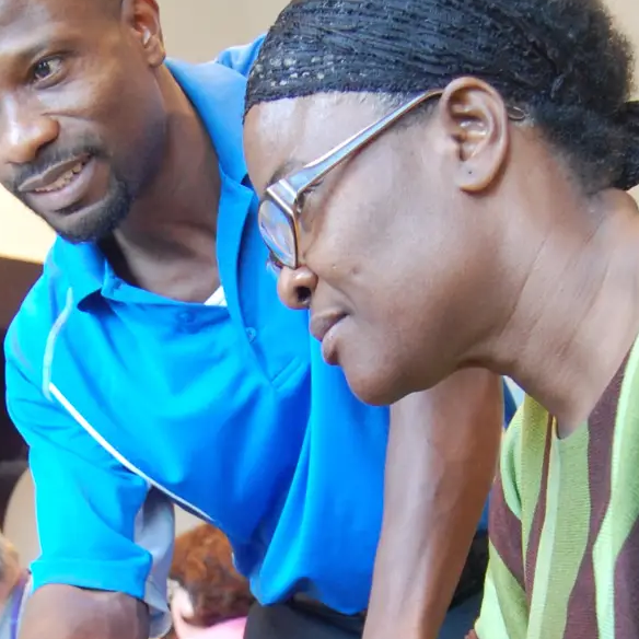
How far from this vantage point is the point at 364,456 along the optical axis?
1.02 m

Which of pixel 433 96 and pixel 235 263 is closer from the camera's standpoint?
pixel 433 96

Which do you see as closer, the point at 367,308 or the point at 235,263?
the point at 367,308

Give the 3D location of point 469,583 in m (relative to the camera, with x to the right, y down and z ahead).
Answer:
(0.14, 0.25, 1.08)

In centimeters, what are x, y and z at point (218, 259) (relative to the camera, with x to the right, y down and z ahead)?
(-10, -6, 108)

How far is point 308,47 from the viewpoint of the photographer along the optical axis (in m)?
0.64

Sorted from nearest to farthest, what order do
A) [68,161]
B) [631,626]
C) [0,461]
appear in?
1. [631,626]
2. [68,161]
3. [0,461]

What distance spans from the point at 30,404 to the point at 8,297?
1.00 m

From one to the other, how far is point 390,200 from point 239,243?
1.53 ft

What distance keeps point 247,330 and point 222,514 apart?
188mm

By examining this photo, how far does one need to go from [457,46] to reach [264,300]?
0.50 meters

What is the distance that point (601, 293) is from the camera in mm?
612

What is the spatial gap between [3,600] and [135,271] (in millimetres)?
665

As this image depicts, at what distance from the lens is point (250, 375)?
3.49 feet

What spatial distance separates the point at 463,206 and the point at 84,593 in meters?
0.64

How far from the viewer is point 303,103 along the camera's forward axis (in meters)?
0.64

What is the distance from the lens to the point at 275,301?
1.07 metres

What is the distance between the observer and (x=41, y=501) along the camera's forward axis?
1.13 metres

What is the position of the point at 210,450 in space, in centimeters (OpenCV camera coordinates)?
(-10, 12, 106)

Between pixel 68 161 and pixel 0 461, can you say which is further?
pixel 0 461

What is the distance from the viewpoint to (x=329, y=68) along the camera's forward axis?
24.7 inches

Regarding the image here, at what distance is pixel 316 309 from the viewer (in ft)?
2.19

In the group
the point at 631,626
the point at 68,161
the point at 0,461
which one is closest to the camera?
the point at 631,626
